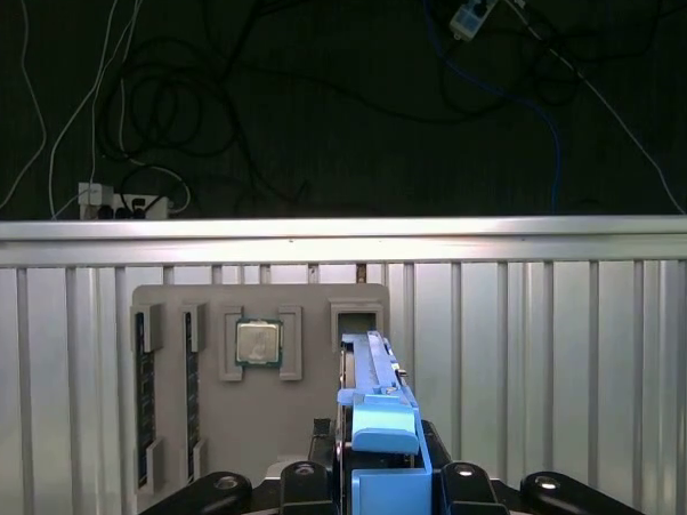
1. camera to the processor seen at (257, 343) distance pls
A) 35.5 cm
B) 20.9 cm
A) 35.5 cm
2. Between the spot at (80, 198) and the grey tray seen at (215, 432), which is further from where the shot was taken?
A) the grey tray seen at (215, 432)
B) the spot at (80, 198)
B) the spot at (80, 198)
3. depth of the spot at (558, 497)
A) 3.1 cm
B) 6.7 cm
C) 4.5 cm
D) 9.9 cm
D) 9.9 cm
